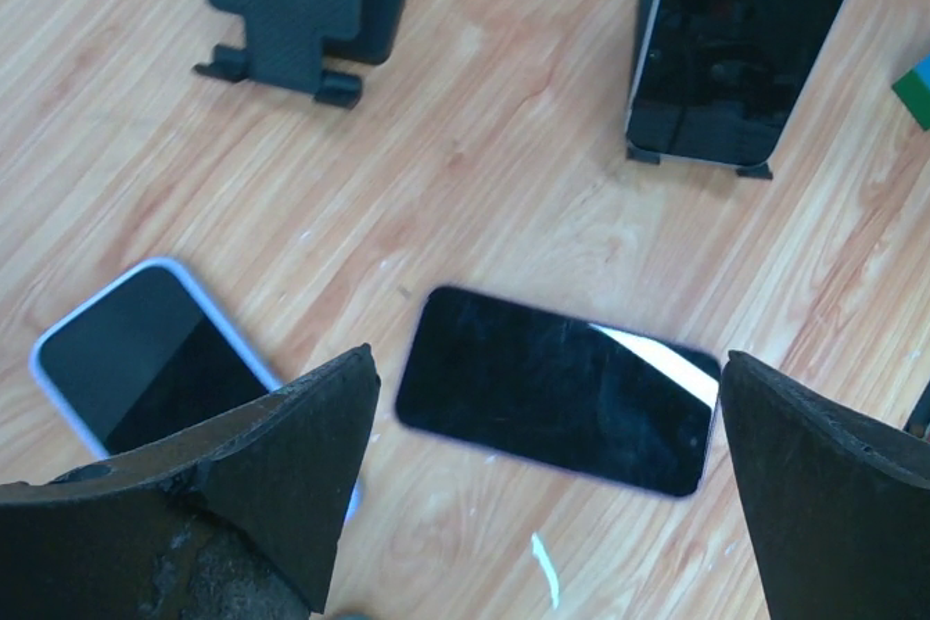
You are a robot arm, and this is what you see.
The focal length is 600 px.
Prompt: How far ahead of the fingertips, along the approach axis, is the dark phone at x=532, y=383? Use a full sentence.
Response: The forward distance from the fingertips along the approach axis to the dark phone at x=532, y=383 is 6.2 centimeters.

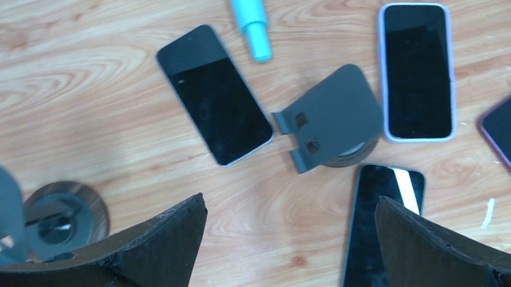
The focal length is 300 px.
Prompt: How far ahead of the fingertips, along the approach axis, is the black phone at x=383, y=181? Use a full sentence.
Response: The forward distance from the fingertips along the approach axis to the black phone at x=383, y=181 is 10.1 centimeters.

